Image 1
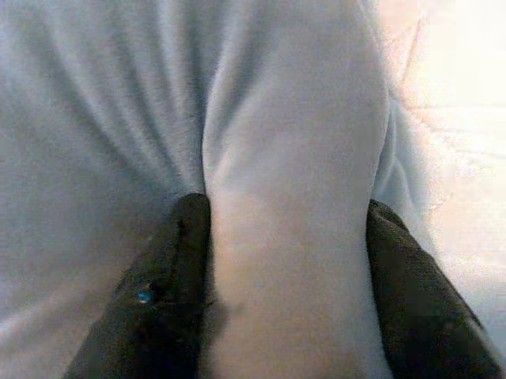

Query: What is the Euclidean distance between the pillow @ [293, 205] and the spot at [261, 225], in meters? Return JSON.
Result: {"result_m": 0.009}
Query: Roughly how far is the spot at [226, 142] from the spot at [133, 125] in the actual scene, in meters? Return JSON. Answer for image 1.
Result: {"result_m": 0.027}
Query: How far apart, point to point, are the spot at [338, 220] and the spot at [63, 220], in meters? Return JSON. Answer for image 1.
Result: {"result_m": 0.073}
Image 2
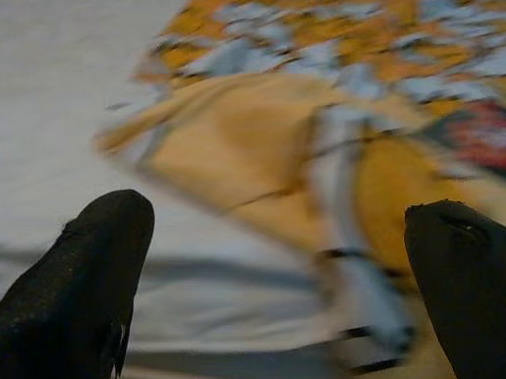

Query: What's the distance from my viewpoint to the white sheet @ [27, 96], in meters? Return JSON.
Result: {"result_m": 0.574}
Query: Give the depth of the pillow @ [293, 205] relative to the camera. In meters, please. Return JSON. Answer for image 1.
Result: {"result_m": 0.079}
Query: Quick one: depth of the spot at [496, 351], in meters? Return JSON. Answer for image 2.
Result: {"result_m": 0.068}
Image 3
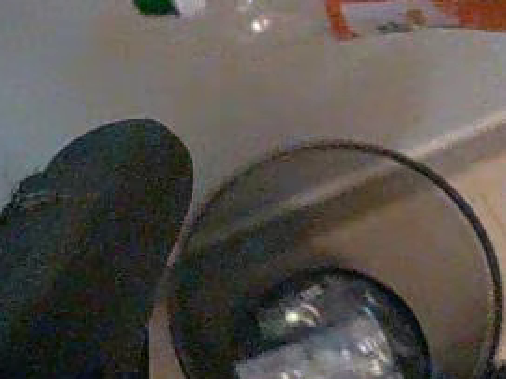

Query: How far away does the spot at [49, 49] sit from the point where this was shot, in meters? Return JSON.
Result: {"result_m": 0.507}
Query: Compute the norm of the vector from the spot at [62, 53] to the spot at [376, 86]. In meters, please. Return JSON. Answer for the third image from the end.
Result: {"result_m": 0.085}
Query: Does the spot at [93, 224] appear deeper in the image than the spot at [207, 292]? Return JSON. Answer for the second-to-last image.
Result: {"result": false}
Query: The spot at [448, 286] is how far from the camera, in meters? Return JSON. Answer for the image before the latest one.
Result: {"result_m": 0.082}
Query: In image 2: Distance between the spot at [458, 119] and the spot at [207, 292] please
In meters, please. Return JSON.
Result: {"result_m": 0.344}
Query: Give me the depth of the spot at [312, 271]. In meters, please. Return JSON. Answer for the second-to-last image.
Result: {"result_m": 0.304}
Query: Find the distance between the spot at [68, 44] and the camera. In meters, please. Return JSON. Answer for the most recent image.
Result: {"result_m": 0.509}
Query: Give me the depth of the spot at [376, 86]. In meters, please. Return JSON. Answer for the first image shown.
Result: {"result_m": 0.090}
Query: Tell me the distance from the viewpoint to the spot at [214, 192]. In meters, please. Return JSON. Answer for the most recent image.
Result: {"result_m": 0.682}
